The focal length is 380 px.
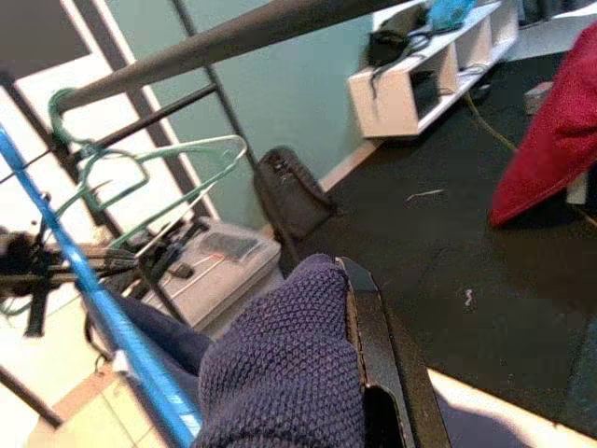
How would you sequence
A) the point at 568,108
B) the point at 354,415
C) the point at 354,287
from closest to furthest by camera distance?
the point at 354,415
the point at 354,287
the point at 568,108

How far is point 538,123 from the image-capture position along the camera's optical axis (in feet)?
3.397

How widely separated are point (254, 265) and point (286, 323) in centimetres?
103.2

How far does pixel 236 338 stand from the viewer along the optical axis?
0.076 metres

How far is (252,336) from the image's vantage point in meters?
0.074

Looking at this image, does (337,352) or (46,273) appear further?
(46,273)

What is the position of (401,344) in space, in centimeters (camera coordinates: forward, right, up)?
(7.6, 2.0, -2.5)

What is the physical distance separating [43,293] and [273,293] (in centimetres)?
42.3

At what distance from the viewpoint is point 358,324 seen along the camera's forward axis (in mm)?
78

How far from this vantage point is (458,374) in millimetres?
906

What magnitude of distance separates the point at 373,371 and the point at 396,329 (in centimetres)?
1.5

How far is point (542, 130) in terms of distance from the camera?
100.4 cm

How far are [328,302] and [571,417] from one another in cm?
93.9

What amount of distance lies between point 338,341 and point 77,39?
1.330 meters

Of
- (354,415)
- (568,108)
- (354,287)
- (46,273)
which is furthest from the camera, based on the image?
(568,108)

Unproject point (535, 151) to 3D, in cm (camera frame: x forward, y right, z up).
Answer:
(101.8, 64.1, 18.7)

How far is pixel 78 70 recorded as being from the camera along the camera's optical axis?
1099 millimetres

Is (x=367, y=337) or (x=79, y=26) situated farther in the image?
(x=79, y=26)

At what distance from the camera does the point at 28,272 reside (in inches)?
15.47

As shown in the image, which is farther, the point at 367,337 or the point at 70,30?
the point at 70,30

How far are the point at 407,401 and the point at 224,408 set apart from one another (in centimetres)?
3.2

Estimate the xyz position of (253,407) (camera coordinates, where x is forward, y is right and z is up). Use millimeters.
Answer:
(62, -8, -31)

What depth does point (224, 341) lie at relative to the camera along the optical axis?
0.256 ft
